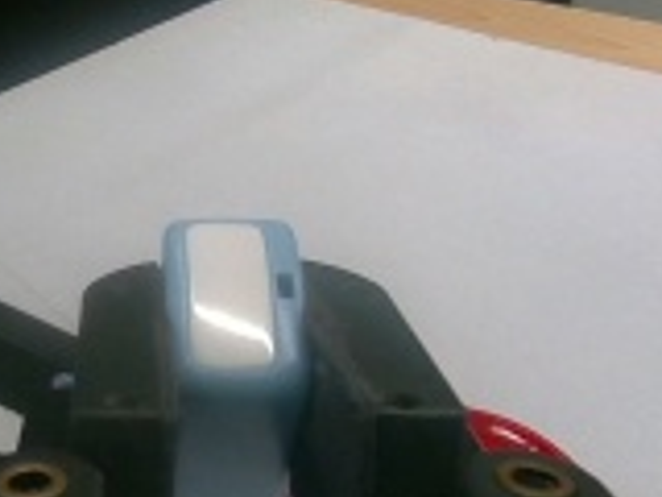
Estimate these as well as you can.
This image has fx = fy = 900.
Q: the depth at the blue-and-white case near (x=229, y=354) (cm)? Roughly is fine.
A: about 9 cm
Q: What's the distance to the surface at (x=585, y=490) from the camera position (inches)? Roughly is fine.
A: about 3 in
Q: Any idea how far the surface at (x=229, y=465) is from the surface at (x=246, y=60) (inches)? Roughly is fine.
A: about 18 in
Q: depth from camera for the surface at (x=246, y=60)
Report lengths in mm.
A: about 529 mm
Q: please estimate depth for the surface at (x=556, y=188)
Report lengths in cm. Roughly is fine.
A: about 39 cm
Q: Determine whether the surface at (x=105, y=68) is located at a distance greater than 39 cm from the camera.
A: yes
